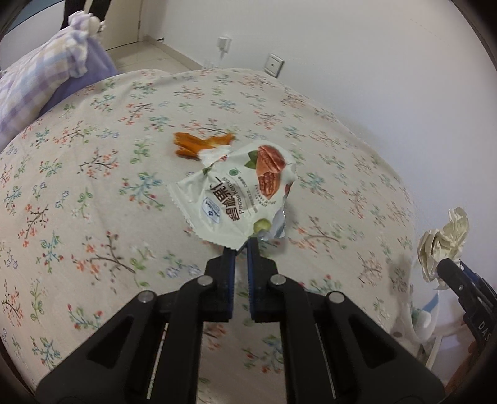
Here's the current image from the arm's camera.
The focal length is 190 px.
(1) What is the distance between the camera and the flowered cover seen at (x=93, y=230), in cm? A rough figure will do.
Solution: about 14cm
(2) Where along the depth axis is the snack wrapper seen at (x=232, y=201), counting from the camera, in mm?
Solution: about 139mm
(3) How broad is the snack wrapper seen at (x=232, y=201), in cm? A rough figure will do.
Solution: about 9cm
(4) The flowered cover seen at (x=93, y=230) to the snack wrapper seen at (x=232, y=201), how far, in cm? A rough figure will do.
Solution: about 13cm
